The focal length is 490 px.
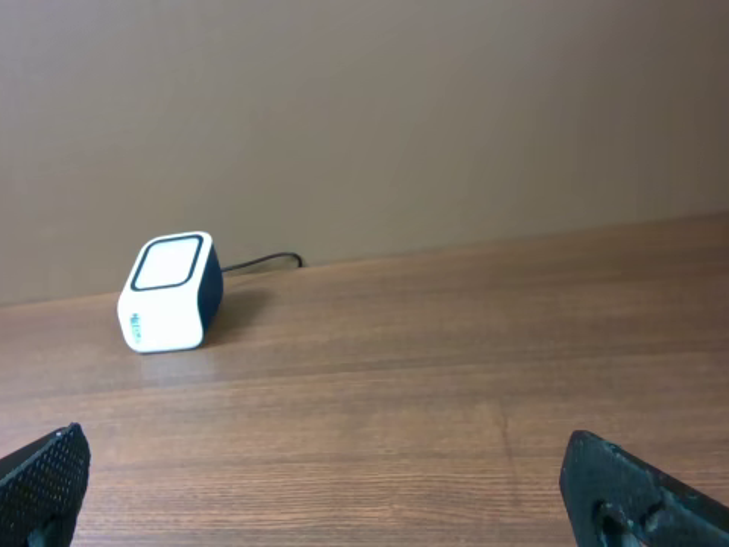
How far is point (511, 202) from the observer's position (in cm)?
60.4

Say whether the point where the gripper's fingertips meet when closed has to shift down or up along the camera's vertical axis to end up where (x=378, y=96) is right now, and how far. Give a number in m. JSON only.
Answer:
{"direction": "up", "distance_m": 0.232}

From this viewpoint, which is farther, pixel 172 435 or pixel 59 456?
pixel 172 435

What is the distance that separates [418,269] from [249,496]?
0.34 m

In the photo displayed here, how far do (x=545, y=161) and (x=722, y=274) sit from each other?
205 mm

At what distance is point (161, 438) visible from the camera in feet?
1.27

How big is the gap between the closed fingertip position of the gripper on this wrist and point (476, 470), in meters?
0.25

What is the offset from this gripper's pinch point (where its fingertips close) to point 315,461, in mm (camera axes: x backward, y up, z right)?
(-249, -97, -27)

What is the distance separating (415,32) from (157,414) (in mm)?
454

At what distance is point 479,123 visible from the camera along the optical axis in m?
0.56

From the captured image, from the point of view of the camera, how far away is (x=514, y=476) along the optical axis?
311 millimetres

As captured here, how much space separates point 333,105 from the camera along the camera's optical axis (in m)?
0.56

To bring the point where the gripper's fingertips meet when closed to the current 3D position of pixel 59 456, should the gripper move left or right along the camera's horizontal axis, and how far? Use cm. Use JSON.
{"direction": "left", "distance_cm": 4.5}

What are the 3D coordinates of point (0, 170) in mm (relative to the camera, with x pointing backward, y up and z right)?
(-598, 133, -471)

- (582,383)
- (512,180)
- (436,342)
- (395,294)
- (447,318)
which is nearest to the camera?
(582,383)

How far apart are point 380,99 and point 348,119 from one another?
0.137 ft

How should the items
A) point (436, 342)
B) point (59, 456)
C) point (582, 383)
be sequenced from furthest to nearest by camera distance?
point (436, 342) > point (582, 383) > point (59, 456)

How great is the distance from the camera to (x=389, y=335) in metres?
0.47

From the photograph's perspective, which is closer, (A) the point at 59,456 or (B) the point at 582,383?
(A) the point at 59,456

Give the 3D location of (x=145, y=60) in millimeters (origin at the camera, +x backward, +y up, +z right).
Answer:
(-536, 242, -248)

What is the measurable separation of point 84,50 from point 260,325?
37.2 cm

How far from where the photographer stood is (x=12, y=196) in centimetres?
61.4

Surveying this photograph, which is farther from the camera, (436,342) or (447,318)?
(447,318)

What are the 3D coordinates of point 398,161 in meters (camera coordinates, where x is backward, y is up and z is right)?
(-0.584, 0.131, 0.039)

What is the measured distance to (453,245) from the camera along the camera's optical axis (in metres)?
0.63

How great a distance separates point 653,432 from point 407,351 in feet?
0.62

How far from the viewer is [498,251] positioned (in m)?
0.60
